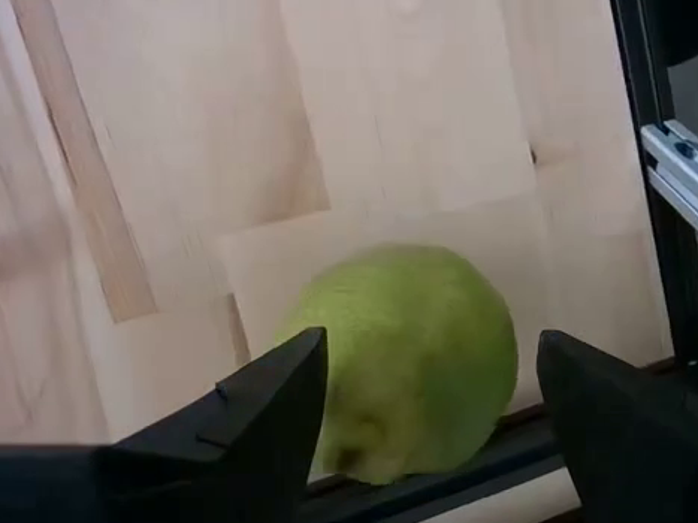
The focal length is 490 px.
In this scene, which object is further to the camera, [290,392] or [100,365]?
[100,365]

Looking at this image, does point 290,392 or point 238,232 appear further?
point 238,232

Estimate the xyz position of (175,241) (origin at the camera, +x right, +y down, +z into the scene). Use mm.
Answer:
(-67, -8, 196)

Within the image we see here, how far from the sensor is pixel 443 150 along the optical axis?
0.685 feet

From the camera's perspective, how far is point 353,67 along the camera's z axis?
0.660ft

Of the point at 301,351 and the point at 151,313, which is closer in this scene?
the point at 301,351

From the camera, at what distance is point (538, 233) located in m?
0.217

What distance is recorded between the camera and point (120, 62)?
0.622ft

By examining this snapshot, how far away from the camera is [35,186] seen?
7.40 inches

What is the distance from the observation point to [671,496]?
59 millimetres

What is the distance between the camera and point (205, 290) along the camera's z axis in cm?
19.8

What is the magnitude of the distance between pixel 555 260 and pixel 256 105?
149 millimetres

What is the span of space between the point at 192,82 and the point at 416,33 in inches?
3.69

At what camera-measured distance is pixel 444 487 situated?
202 millimetres

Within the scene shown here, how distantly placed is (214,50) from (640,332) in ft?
0.762

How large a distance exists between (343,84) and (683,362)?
208 mm

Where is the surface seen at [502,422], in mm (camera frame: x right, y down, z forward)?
(72, 75, 217)
